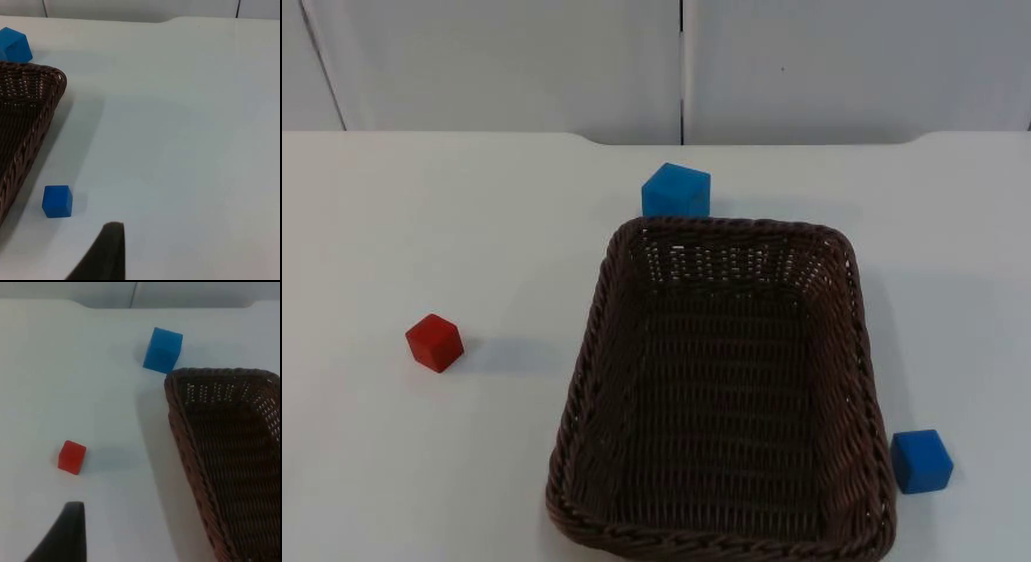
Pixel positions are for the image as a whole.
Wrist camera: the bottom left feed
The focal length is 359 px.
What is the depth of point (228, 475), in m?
0.489
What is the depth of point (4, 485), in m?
0.445
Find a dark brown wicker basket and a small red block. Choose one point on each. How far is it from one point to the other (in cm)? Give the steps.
Dark brown wicker basket: at (233, 456), depth ~ 50.9 cm
Small red block: at (72, 456), depth ~ 44.8 cm
Difference in the image plane ~ 22.2 cm
Depth difference = 50.9 - 44.8 = 6.1 cm
Straight-line distance = sqrt(difference in the image plane**2 + depth difference**2) = sqrt(22.2**2 + 6.1**2) = 23.0 cm
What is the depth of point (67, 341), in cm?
62.0
